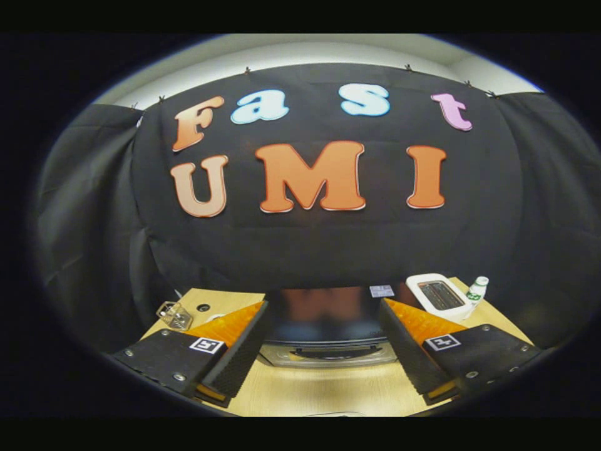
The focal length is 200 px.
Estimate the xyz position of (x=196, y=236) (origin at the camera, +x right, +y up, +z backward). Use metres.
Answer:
(-0.525, -0.057, -0.933)

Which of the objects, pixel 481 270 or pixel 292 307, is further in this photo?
pixel 481 270

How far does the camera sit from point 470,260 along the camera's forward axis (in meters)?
0.747

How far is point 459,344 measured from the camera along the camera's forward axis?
57mm

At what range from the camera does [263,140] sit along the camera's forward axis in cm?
74.1

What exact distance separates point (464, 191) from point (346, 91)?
68.9cm

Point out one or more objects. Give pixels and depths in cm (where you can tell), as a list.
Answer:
- green label (476, 290): 40.4 cm
- wooden table (326, 389)
- tabletop (203, 307): 73.3 cm
- toaster oven (326, 329): 36.7 cm
- metal handle (330, 354)
- white toaster (439, 295): 45.8 cm

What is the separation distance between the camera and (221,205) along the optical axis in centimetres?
85.8

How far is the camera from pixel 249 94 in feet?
2.215

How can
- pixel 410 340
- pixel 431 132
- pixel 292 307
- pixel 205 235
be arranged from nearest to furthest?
pixel 410 340 < pixel 292 307 < pixel 431 132 < pixel 205 235

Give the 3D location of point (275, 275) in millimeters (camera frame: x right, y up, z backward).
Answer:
(-122, -266, -923)

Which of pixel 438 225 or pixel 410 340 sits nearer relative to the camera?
pixel 410 340

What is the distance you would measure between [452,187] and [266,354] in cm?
93.8

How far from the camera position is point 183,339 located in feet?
0.254

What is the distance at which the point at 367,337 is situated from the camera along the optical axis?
326mm

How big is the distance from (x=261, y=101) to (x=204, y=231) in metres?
0.715

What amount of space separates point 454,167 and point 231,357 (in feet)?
3.121

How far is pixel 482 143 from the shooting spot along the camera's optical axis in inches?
22.70
